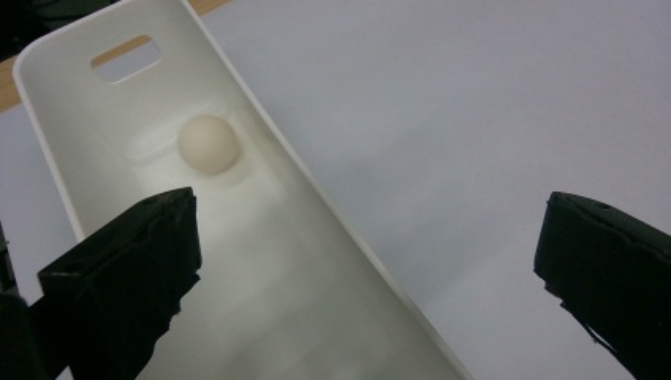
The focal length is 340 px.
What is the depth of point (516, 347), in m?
0.197
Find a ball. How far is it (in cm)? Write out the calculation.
Pixel: (208, 144)
Edges: (187, 123), (230, 166)
Size in pixels = sqrt((230 - 187)**2 + (166 - 123)**2) = 61 px
Physical size ~ 4.2 cm
Distance = focal length * physical size / size in pixels = 340 * 4.2 / 61 = 23.4 cm
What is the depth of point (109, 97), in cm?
22.9
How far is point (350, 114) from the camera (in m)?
0.270
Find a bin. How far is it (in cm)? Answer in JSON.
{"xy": [260, 262], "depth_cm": 22.6}
